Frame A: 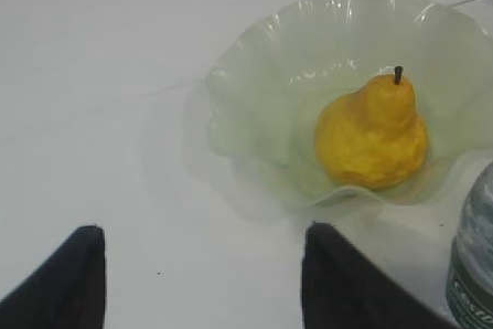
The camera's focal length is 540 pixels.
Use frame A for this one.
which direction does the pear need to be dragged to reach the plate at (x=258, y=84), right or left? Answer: left
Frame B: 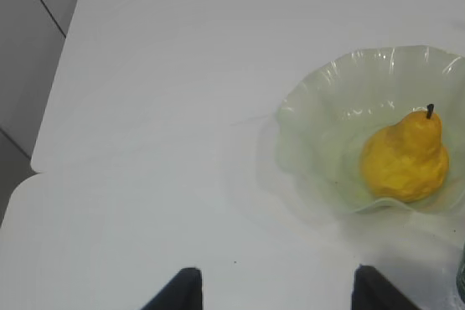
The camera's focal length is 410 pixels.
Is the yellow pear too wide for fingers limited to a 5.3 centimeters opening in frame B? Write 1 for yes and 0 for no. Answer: 1
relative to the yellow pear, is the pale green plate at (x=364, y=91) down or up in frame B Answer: up
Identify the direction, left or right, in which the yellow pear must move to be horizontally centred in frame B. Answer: left
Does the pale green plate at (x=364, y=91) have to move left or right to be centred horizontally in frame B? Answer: left
